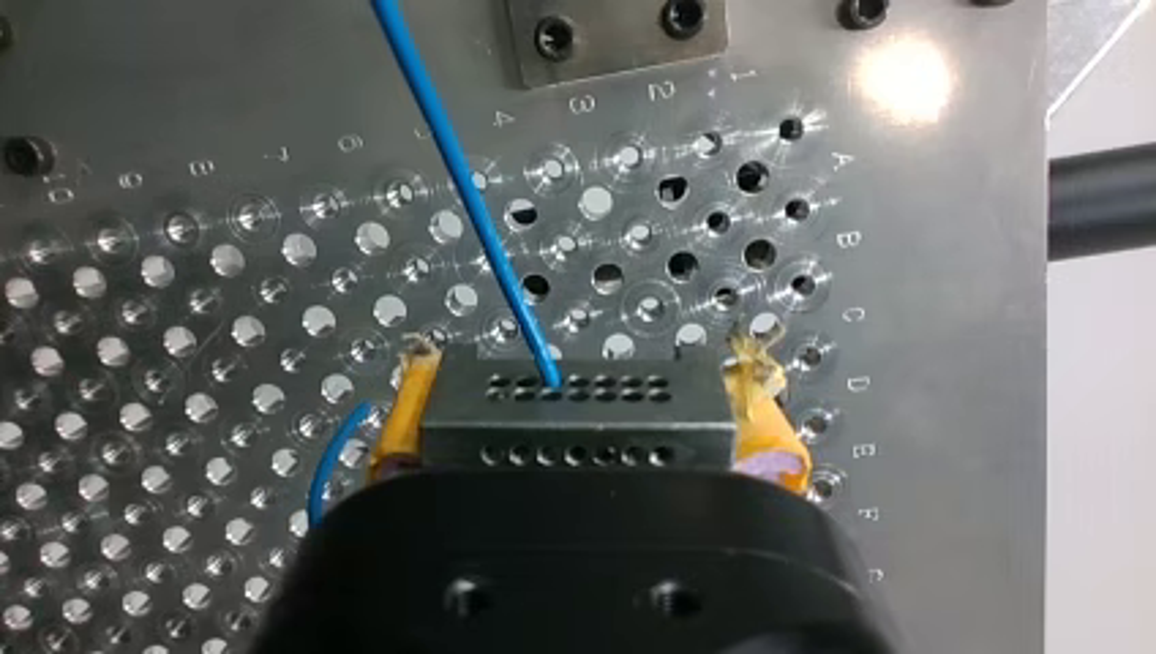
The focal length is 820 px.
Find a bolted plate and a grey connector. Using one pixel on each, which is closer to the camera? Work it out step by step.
Bolted plate: pixel (614, 34), depth ≈ 20.3 cm
Grey connector: pixel (573, 407), depth ≈ 10.8 cm
Depths: 10.8 < 20.3
Closer to the camera: grey connector
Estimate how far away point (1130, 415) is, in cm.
27.2
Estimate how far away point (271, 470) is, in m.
0.245
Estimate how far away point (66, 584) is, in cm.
25.8
